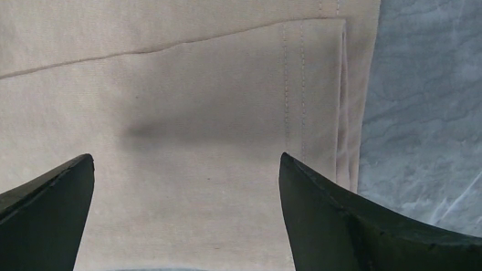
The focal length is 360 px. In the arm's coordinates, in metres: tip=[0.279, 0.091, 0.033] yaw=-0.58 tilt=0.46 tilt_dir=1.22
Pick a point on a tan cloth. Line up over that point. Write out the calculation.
Tan cloth: pixel (30, 3)
Spot straight below the gripper: (191, 137)
Error right in the image ≈ -0.067 m
Error up in the image ≈ 0.061 m
Image right, in the arm's axes = (cos(yaw), sin(yaw)) = (cos(-0.58), sin(-0.58)) = (0.836, -0.548)
Image up, in the arm's axes = (-sin(yaw), cos(yaw)) = (0.548, 0.836)
Move = error right × image right + error up × image up = -0.067 × (0.836, -0.548) + 0.061 × (0.548, 0.836) = (-0.023, 0.088) m
Goal = tip + move = (0.279, 0.091) + (-0.023, 0.088) = (0.256, 0.179) m
Distance to move = √((-0.023)² + 0.088²) = 0.091 m
Lined up to begin with (within 0.02 m)? 0.091 ≥ 0.02, so no
